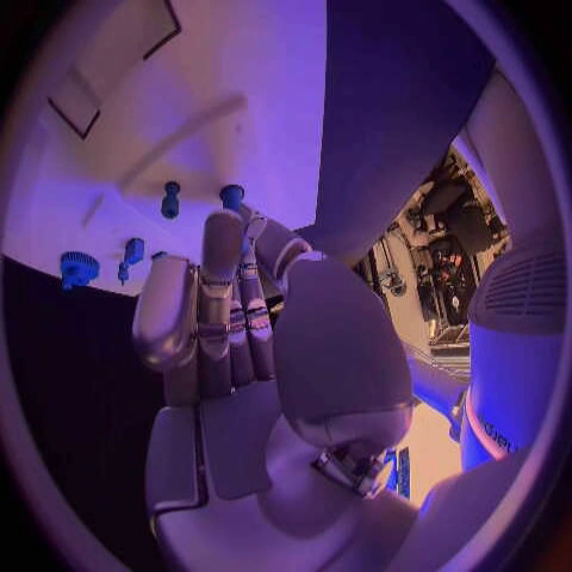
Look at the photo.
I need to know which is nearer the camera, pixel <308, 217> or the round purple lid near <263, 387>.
no round purple lid in view

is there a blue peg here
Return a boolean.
true

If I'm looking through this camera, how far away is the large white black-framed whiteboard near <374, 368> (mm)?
no large white black-framed whiteboard visible

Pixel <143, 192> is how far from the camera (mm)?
90 mm

